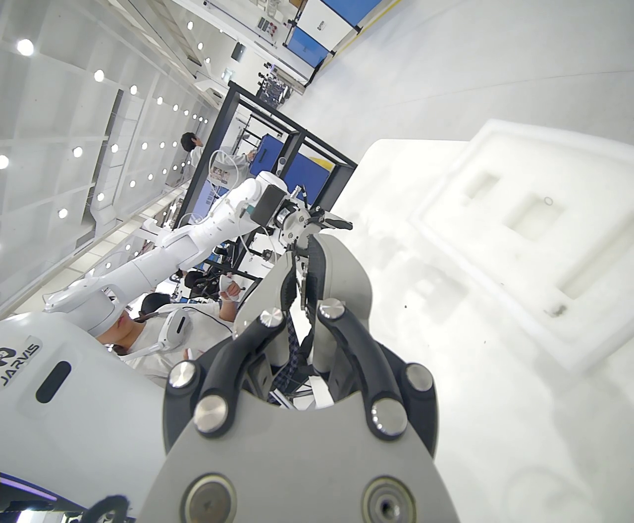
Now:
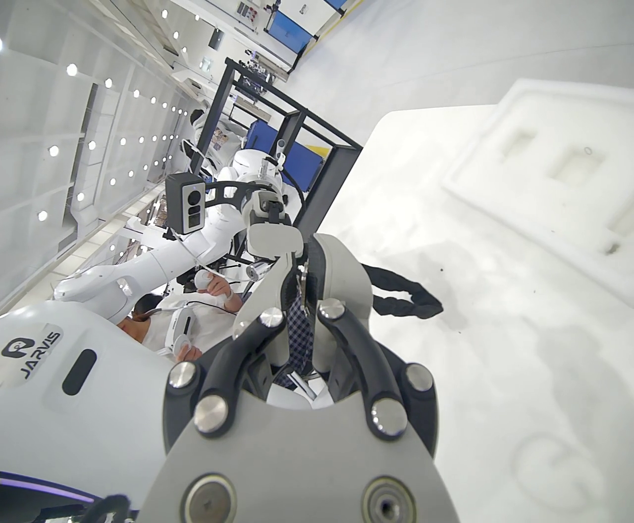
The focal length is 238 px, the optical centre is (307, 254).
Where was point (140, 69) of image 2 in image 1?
[164, 78]
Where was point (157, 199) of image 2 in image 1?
[173, 202]
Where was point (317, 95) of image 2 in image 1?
[331, 109]
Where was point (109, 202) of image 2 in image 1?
[127, 203]
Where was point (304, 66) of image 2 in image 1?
[321, 80]
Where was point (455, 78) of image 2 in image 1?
[462, 99]
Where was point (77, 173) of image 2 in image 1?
[98, 174]
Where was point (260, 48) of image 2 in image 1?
[279, 62]
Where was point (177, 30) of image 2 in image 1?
[201, 41]
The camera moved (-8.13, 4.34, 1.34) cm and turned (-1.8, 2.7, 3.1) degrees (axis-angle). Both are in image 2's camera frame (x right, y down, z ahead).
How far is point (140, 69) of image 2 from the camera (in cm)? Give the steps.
In image 1: (164, 78)
Lens distortion: too large to triangulate
Estimated depth ~ 479.3 cm
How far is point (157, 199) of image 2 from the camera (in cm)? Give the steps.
In image 1: (173, 202)
Lens distortion: small
With the camera's turn undone = (173, 202) rotated by (1.8, -2.7, -3.1) degrees = (154, 200)
Parallax in x = 154 - 157 = -3 px, too small to triangulate
Estimated depth ~ 591.7 cm
